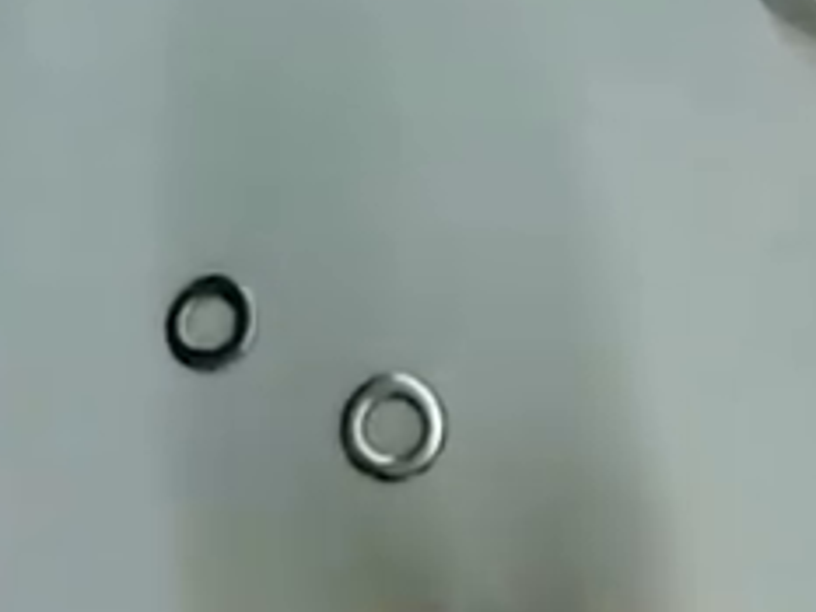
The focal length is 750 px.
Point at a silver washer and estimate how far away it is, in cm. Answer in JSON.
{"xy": [397, 386], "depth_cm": 13.4}
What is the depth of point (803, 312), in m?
0.137
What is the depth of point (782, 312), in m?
0.137
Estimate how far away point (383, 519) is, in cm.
12.9
